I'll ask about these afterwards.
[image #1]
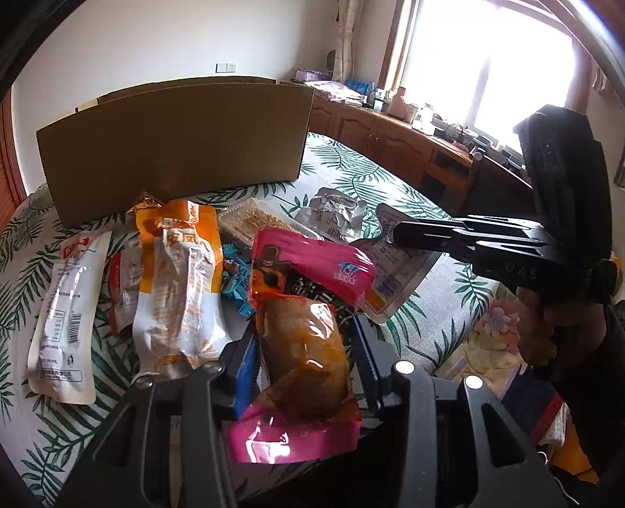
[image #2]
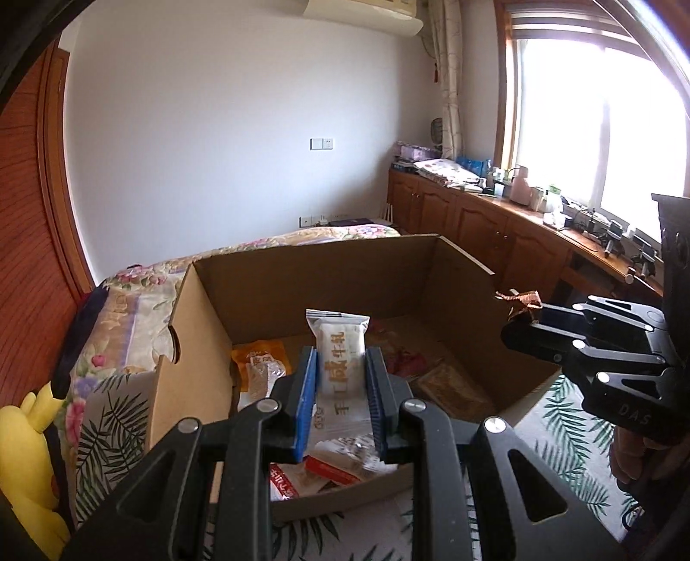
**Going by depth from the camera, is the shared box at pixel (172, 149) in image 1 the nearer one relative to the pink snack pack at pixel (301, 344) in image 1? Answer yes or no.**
No.

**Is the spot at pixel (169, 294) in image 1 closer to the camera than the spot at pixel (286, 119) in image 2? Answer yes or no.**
Yes.

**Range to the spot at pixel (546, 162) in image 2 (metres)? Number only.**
1.198

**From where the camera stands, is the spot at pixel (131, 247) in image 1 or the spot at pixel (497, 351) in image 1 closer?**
spot at pixel (131, 247) in image 1

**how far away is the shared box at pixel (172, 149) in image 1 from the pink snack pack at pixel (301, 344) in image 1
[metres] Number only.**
0.212

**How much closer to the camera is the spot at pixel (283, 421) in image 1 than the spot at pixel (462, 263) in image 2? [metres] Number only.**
0.215

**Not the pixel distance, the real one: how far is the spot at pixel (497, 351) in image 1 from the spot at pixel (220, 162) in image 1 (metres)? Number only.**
0.673

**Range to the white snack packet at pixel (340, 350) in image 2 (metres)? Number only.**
0.115

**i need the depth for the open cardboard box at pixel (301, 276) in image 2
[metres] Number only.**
0.292

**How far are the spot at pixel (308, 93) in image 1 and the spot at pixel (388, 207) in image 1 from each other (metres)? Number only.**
0.154

